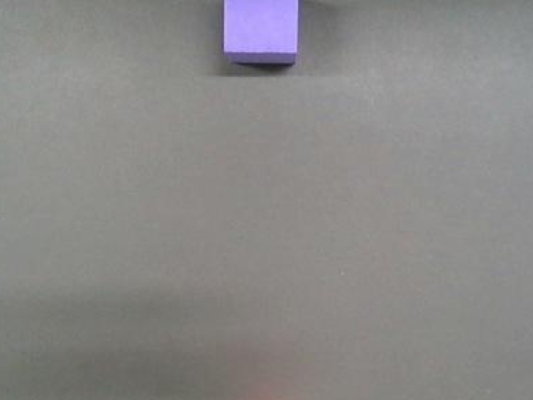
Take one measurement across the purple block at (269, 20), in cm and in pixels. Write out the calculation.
True span: about 6.2 cm
Opposite edges: (223, 20), (298, 20)
Span in the image = 298 - 223 = 75 px
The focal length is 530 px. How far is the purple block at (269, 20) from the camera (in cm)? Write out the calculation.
Depth = focal length * true span / span in the image = 530 * 6.2 / 75 = 43.8 cm
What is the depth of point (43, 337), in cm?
55.5
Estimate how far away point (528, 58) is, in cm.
48.8
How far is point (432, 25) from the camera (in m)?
0.484
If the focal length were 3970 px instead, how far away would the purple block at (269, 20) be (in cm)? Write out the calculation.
Depth = focal length * true span / span in the image = 3970 * 6.2 / 75 = 328.2 cm
